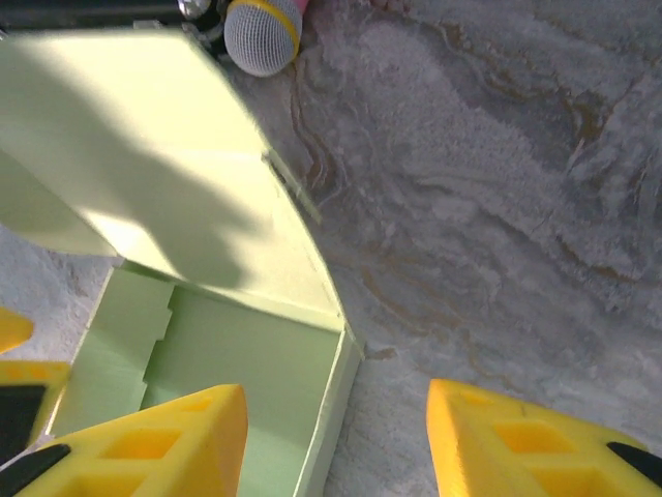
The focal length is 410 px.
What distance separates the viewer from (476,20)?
0.259 m

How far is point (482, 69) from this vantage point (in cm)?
24.8

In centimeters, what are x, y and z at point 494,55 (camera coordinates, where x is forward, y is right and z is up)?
(24.8, 10.0, 12.0)

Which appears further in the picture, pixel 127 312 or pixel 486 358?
pixel 127 312

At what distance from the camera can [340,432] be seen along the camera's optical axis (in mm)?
212

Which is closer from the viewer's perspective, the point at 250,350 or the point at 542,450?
the point at 542,450

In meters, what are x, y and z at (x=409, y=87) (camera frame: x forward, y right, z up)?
(0.261, 0.050, 0.104)

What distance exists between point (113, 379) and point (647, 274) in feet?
0.952

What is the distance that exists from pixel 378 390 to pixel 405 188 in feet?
0.381

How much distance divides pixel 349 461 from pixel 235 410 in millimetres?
148

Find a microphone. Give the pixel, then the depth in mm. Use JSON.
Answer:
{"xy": [262, 31], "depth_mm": 258}

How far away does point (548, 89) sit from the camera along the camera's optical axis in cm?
23.1

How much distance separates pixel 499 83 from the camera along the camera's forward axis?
24.2 centimetres

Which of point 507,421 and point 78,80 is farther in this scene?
point 78,80

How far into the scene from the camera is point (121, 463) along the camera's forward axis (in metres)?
0.060

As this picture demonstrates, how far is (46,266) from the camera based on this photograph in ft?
1.052

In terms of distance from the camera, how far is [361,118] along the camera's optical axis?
10.44 inches

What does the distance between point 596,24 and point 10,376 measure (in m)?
0.358
